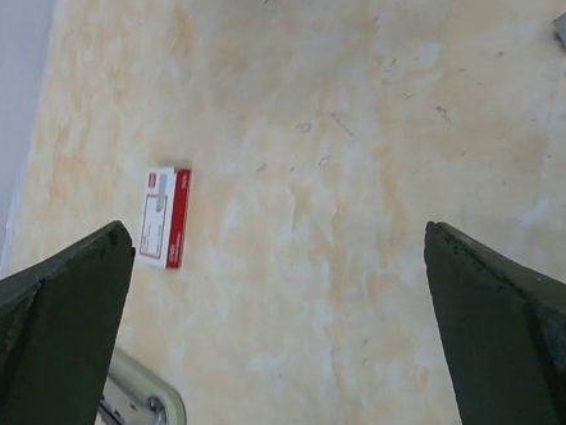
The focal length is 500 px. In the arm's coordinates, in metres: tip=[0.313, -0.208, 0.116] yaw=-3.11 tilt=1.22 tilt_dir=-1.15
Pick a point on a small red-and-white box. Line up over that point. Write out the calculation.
Small red-and-white box: at (159, 248)
Going straight down, the gripper lands at: (447, 245)
Gap right in the image ≈ -0.196 m
Gap up in the image ≈ 0.002 m
Image right, in the arm's axes = (cos(yaw), sin(yaw)) = (cos(-3.11), sin(-3.11)) = (-1.000, -0.032)
Image up, in the arm's axes = (-sin(yaw), cos(yaw)) = (0.032, -1.000)
Move = gap right × image right + gap up × image up = -0.196 × (-1.000, -0.032) + 0.002 × (0.032, -1.000) = (0.196, 0.004) m
Target = tip + move = (0.313, -0.208) + (0.196, 0.004) = (0.509, -0.204) m
Length of the move = √(0.196² + 0.004²) = 0.196 m
Already lined up (within 0.02 m)? 0.196 ≥ 0.02, so no
